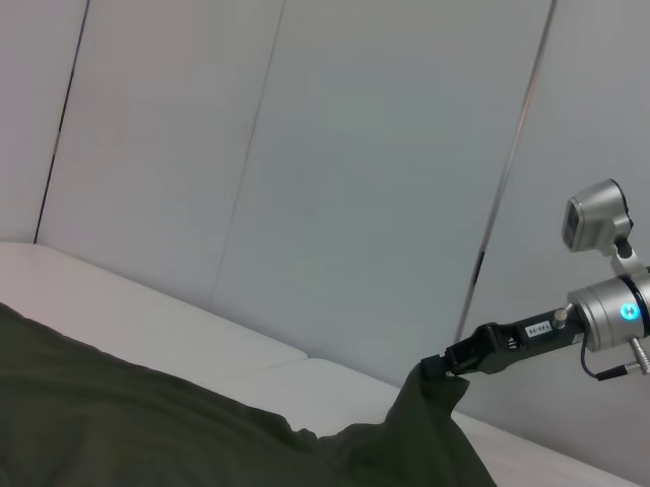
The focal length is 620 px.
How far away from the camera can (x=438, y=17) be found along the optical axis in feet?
2.736

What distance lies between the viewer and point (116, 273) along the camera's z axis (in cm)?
106.1

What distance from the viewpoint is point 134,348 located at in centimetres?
70.1

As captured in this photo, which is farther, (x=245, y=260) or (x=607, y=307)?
(x=245, y=260)

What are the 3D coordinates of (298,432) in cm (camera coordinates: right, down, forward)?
(-1.9, 17.0, 56.9)

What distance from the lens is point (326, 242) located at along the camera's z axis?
0.897m

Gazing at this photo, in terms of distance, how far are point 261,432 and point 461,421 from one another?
0.327 m

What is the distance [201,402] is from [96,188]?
24.89 inches

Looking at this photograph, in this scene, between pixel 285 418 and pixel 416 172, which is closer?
pixel 285 418

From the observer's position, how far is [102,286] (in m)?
0.943

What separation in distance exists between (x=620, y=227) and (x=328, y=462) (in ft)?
1.063

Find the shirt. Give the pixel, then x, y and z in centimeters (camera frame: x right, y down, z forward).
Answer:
(423, 426), at (9.1, 15.5, 53.9)

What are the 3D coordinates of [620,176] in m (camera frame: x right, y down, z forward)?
(0.352, -0.084, 0.730)

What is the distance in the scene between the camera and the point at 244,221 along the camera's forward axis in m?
0.960

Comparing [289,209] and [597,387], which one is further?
[289,209]

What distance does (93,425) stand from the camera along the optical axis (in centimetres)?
47.0

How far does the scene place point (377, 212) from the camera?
0.863 meters

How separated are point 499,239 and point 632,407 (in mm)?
245
